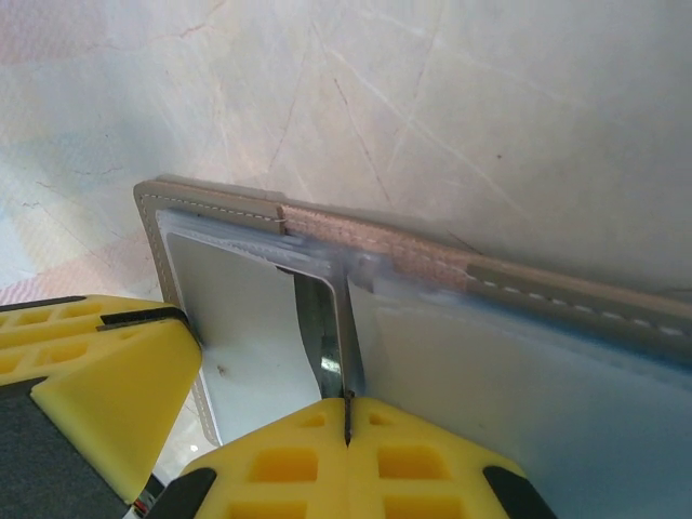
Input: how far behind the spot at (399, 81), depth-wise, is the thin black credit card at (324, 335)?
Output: 2.8 cm
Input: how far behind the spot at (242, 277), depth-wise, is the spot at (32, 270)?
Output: 16.9 cm
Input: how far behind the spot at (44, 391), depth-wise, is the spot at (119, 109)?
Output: 3.2 cm
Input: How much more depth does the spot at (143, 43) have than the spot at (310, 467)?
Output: 2.6 cm
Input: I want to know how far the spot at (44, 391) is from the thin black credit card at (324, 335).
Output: 5.7 cm
